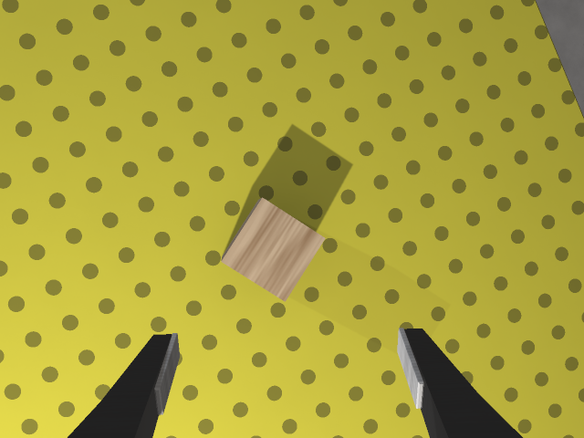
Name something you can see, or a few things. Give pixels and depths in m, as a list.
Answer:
- cube (272, 249): 0.313 m

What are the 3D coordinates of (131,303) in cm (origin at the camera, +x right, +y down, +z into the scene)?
(-10.0, 5.3, 34.6)

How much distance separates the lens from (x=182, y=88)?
0.349 m

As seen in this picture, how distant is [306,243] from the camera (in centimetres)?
31.5

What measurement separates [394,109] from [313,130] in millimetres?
56

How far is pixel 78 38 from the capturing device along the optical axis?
0.342 metres

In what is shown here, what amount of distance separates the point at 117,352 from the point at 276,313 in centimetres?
10.2

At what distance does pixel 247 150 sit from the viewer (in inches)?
13.92

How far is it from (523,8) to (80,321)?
353 mm

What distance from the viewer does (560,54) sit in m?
1.294

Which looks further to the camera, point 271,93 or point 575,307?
point 575,307

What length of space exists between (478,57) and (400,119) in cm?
6.9

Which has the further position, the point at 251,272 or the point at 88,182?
the point at 88,182

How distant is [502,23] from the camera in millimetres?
372

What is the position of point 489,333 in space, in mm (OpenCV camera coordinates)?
(133, 77, 373)

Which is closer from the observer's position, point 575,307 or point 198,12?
point 198,12

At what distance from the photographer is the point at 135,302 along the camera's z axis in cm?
34.6

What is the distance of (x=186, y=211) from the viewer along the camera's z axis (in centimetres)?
35.0
